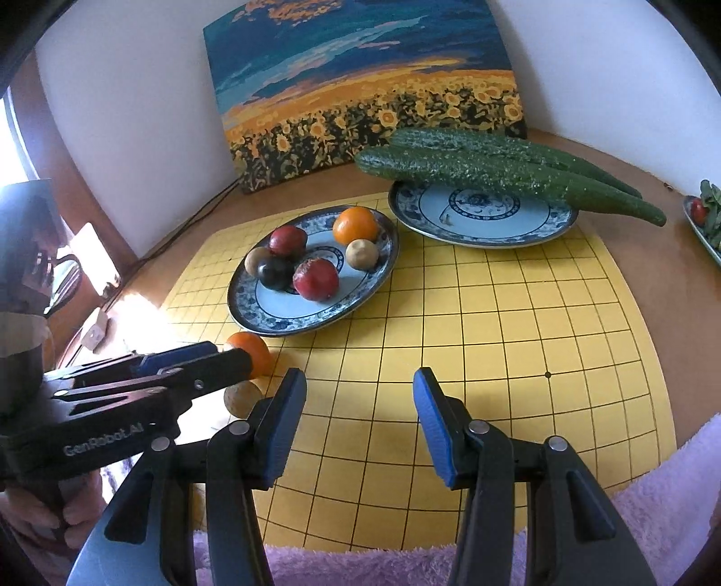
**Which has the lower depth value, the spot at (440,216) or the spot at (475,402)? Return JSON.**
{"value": "spot at (475,402)"}

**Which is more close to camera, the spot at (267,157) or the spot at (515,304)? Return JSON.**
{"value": "spot at (515,304)"}

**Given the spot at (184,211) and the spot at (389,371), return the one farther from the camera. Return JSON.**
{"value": "spot at (184,211)"}

